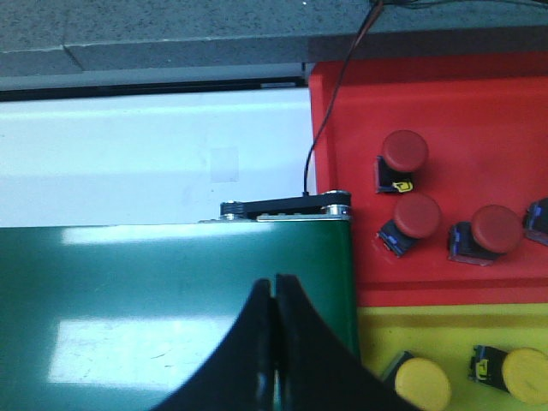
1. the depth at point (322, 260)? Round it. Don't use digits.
Thirteen inches
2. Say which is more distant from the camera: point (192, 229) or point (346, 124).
Point (346, 124)
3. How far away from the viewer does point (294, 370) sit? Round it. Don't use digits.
Three inches
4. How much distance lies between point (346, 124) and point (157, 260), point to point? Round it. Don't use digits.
Nine inches
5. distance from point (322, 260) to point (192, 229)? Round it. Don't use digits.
Four inches
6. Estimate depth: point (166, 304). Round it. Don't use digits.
Thirteen inches
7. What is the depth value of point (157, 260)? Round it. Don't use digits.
Fourteen inches
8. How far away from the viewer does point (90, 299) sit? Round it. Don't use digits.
Thirteen inches
